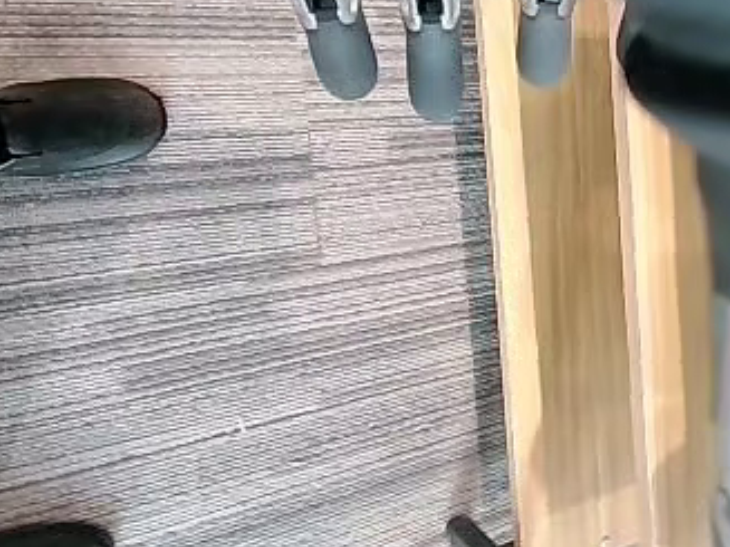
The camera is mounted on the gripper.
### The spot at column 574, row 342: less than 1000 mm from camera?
Yes

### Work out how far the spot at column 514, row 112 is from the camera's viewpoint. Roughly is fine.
Approx. 544 mm

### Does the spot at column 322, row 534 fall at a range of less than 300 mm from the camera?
No

